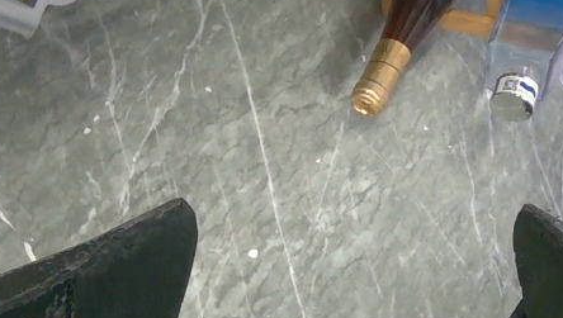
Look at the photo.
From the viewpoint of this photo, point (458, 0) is 0.487 m away.
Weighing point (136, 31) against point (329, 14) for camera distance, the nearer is point (136, 31).
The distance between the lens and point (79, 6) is 0.408 m.
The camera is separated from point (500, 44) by 0.404 m.
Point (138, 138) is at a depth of 0.408 m.
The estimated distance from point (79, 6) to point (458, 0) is 0.316 m.
